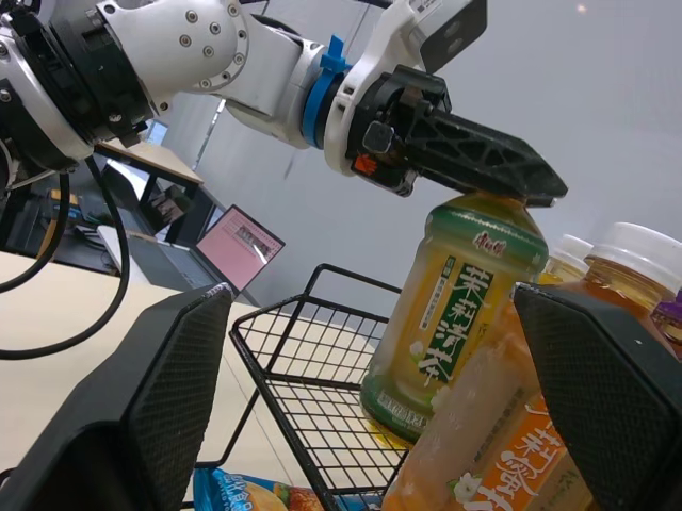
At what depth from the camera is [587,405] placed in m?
0.07

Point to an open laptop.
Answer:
(243,246)

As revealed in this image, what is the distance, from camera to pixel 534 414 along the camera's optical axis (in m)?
0.14

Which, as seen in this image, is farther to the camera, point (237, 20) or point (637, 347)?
point (237, 20)

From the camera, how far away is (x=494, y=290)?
0.581 ft

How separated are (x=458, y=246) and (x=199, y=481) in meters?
0.22

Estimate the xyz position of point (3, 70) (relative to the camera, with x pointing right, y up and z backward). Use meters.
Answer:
(-0.159, 0.088, -0.192)

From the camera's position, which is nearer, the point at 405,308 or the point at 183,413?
the point at 183,413

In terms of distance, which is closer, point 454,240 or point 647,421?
point 647,421

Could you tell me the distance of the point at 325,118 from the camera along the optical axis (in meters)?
0.23

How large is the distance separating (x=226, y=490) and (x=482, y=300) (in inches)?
7.80

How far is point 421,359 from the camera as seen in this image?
7.43 inches

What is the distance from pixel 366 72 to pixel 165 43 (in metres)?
0.10

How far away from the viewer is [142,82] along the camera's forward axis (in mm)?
213

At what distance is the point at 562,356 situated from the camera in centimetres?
8.4

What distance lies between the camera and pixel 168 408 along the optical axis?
0.220ft

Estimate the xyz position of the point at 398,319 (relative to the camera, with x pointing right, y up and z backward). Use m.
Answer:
(0.026, -0.029, -0.201)

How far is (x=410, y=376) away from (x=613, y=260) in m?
0.10
